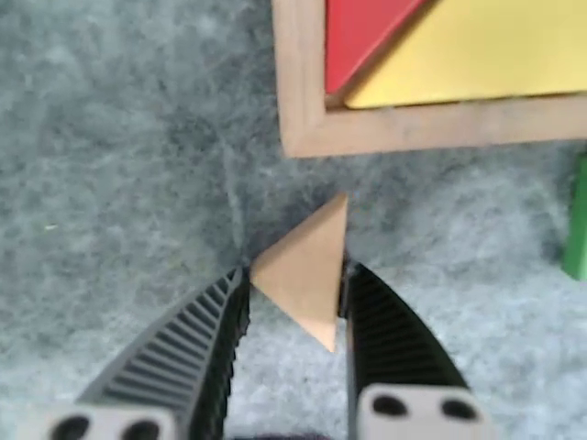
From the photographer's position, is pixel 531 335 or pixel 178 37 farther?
pixel 531 335

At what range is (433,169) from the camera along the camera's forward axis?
122 mm

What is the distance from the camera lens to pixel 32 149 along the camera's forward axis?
4.32 inches

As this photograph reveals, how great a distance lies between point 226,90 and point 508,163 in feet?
0.28

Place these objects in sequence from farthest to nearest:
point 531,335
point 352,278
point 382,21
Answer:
point 531,335, point 352,278, point 382,21

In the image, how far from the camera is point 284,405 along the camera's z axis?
15.2 cm

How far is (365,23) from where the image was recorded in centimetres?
9.4

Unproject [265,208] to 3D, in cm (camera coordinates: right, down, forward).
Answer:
(-0.8, -0.4, 12.3)

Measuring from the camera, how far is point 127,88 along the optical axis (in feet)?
0.35

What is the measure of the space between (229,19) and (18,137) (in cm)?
6.3

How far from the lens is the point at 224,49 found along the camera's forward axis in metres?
0.10

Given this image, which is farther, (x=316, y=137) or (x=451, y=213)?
(x=451, y=213)

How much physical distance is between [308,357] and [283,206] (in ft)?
0.19

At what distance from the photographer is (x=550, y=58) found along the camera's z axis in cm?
10.1

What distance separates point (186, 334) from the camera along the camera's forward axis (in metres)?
0.10

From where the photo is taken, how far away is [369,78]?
0.323 ft

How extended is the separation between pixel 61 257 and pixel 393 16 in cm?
11.0

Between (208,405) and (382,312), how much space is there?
4.6 centimetres

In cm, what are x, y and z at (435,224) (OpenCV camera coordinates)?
(4.4, 0.0, 12.8)

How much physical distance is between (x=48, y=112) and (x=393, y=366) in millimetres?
104

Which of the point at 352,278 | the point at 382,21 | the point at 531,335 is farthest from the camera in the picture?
the point at 531,335

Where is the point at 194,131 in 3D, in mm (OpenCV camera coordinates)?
(-27, -25, 113)
